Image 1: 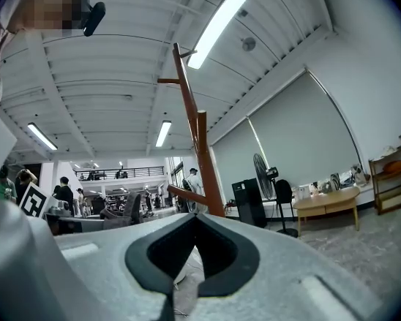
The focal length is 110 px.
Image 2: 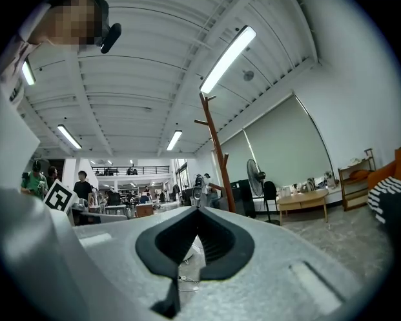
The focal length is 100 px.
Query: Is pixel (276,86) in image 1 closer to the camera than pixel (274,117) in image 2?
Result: Yes.
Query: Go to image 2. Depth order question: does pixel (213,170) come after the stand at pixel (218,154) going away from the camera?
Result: Yes.
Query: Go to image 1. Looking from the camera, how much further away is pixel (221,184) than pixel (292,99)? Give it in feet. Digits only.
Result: 6.4
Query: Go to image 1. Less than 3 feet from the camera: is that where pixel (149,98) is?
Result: No.
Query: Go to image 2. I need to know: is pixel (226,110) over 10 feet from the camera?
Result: No.
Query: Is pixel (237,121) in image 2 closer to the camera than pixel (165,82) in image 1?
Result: No.
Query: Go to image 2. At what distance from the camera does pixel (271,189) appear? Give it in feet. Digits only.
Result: 6.7
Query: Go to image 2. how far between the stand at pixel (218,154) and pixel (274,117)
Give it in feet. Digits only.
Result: 8.7
